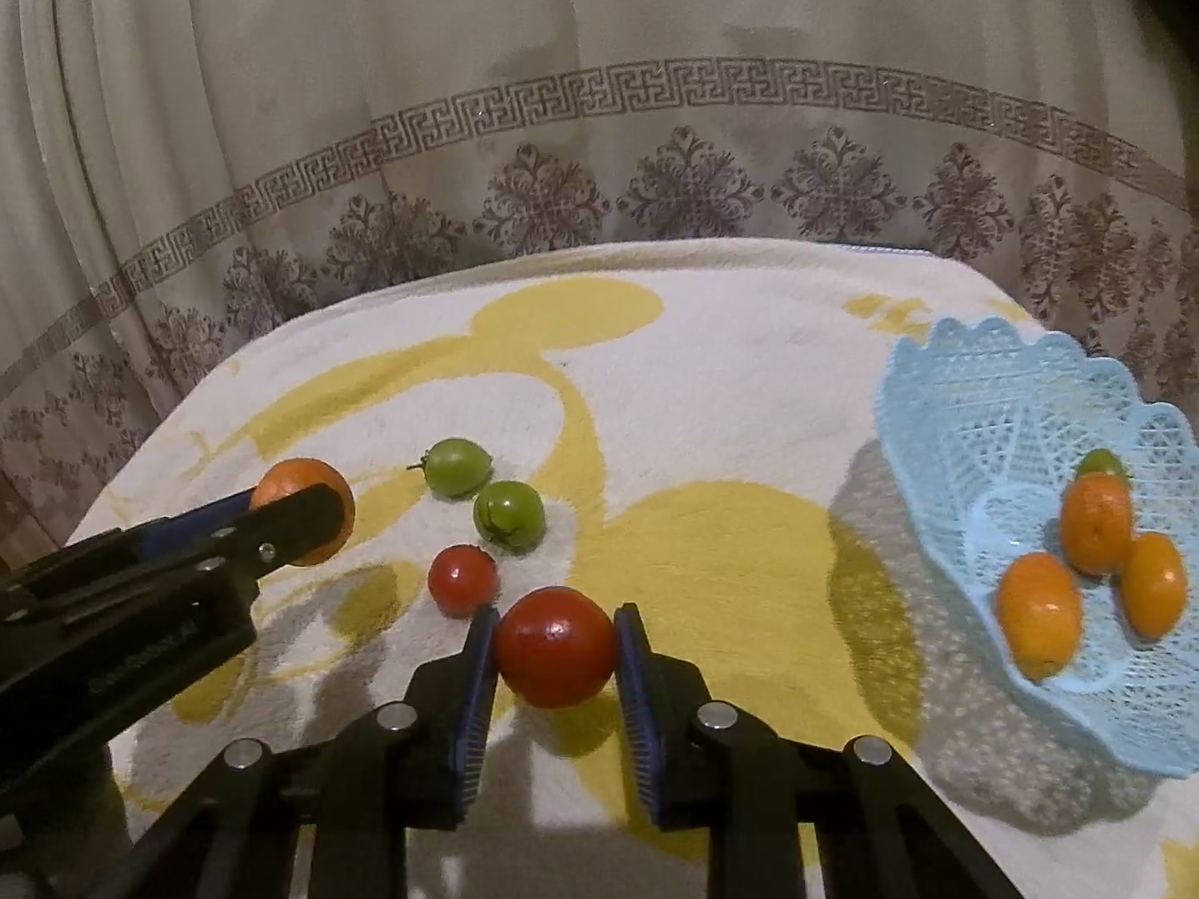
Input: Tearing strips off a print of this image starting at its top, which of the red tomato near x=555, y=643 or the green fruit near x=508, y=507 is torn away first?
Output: The green fruit.
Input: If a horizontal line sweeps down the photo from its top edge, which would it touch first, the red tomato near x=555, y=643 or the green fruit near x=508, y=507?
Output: The green fruit.
